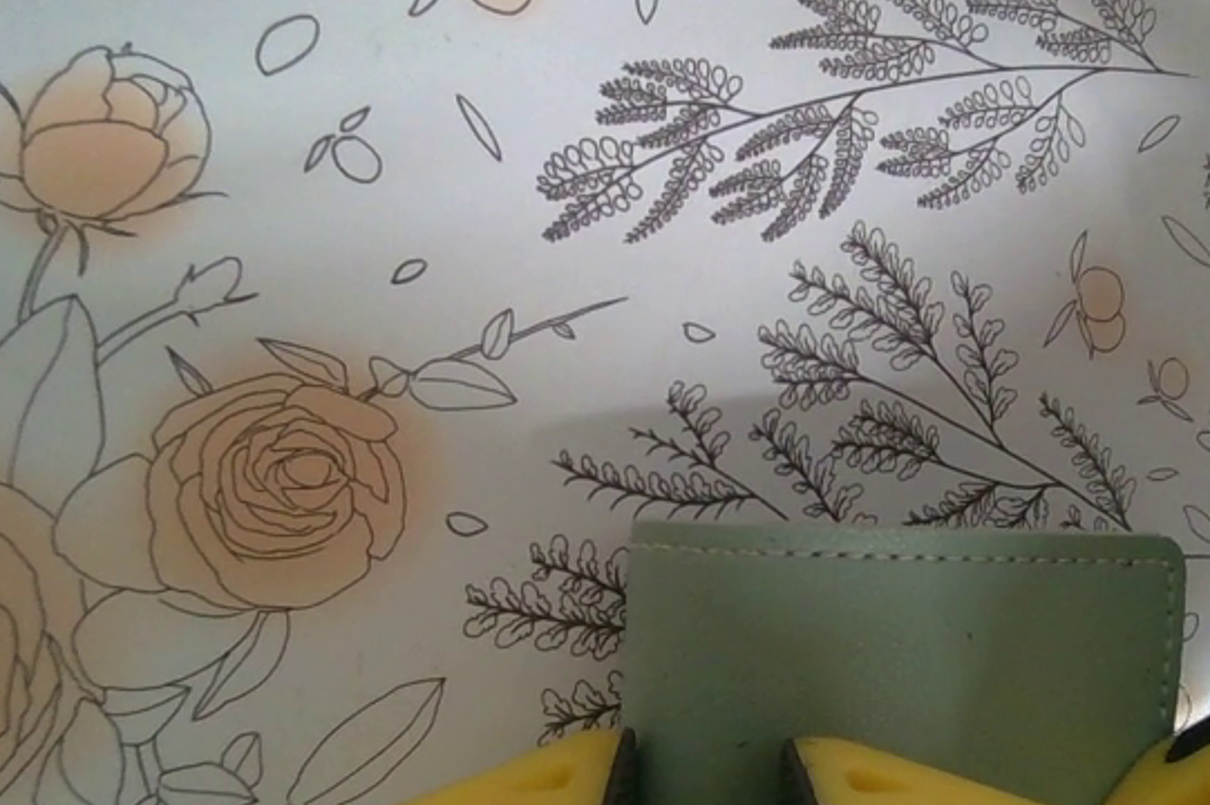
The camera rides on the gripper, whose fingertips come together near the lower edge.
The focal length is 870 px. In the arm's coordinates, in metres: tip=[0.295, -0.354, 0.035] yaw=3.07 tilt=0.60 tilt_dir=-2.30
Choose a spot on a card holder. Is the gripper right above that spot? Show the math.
Card holder: at (900, 680)
Going straight down, the gripper lands at: (713, 774)
Gap right in the picture ≈ 0.020 m
Gap up in the picture ≈ 0.009 m
Picture right, in the arm's axes = (cos(yaw), sin(yaw)) = (cos(3.07), sin(3.07)) = (-0.997, 0.072)
Picture up, in the arm's axes = (-sin(yaw), cos(yaw)) = (-0.072, -0.997)
Move = gap right × picture right + gap up × picture up = 0.020 × (-0.997, 0.072) + 0.009 × (-0.072, -0.997) = (-0.021, -0.008) m
Goal = tip + move = (0.295, -0.354) + (-0.021, -0.008) = (0.274, -0.362) m
Length of the move = √((-0.021)² + (-0.008)²) = 0.022 m
Lined up (within 0.02 m)? 0.022 ≥ 0.02, so no
